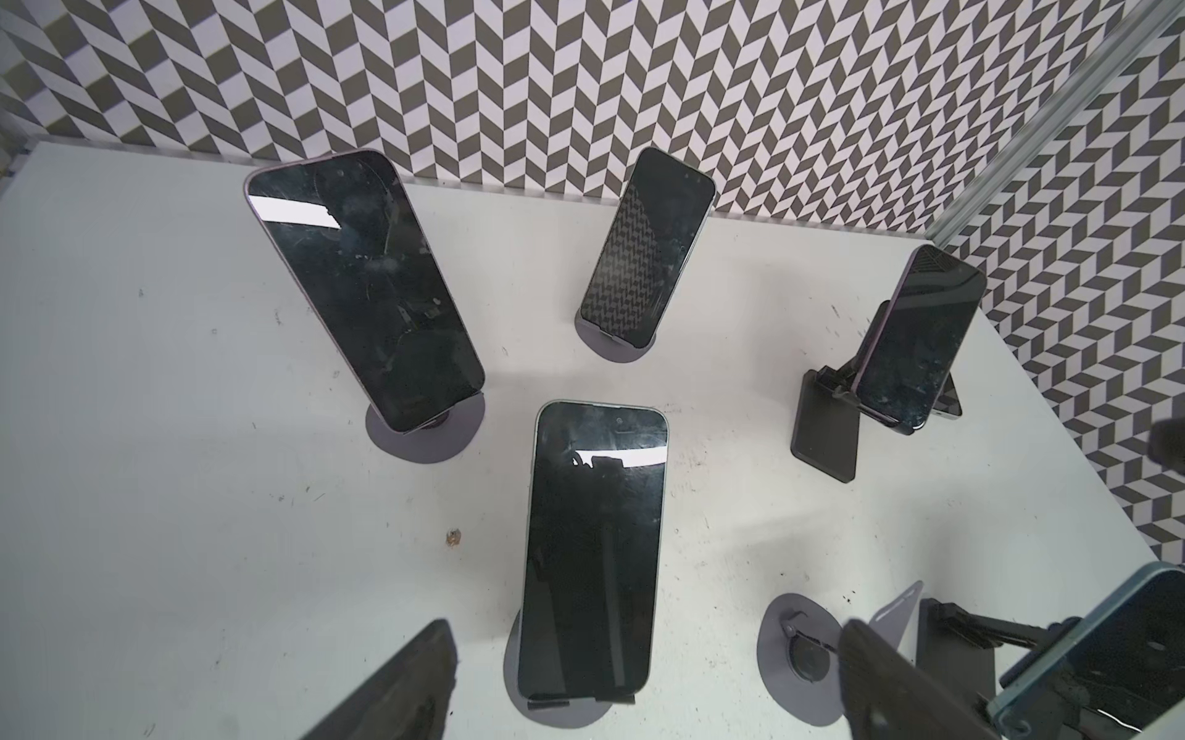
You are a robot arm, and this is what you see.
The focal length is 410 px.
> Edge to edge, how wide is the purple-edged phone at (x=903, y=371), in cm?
6.9
